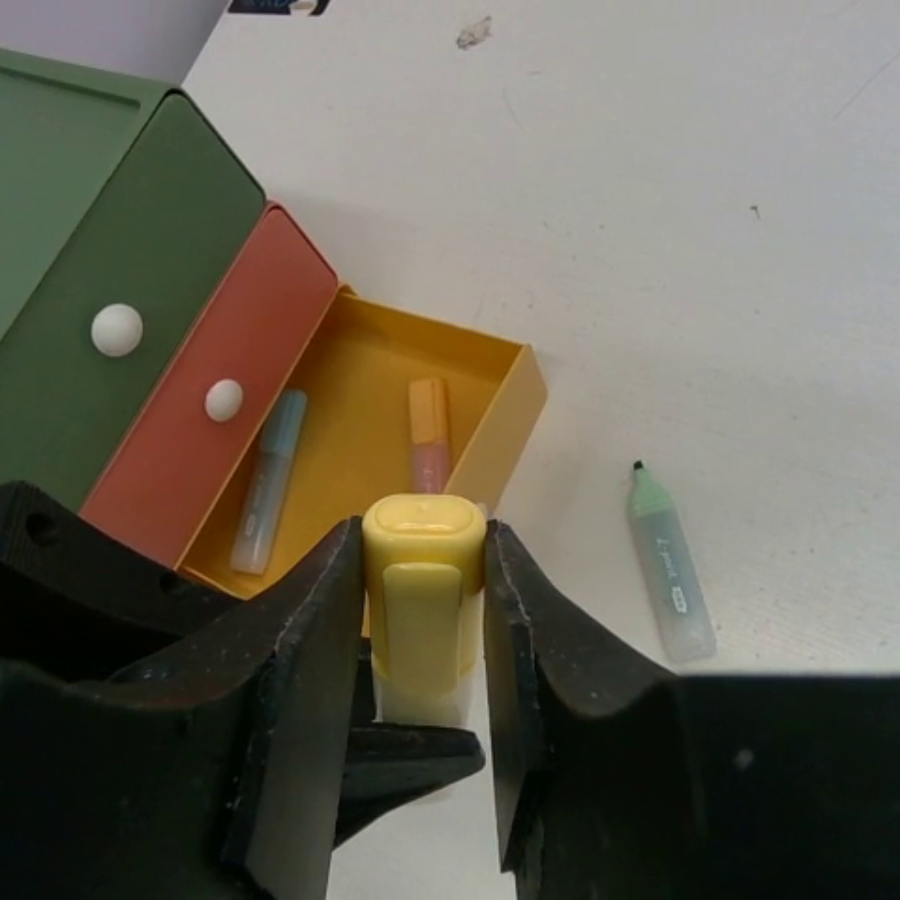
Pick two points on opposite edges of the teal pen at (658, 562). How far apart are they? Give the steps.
True size ≈ 2.3 cm
Edge pixels: (643, 567), (688, 554)
Size in pixels = sqrt((688 - 643)^2 + (567 - 554)^2) = 47 px
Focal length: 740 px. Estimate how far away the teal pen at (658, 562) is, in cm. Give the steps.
Depth = focal length * true size / size in pixels = 740 * 2.3 / 47 = 36.2 cm
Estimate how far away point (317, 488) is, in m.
0.454
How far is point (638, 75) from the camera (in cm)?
48.7
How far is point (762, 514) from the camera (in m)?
0.369
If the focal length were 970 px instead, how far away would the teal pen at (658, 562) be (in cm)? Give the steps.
Depth = focal length * true size / size in pixels = 970 * 2.3 / 47 = 47.5 cm
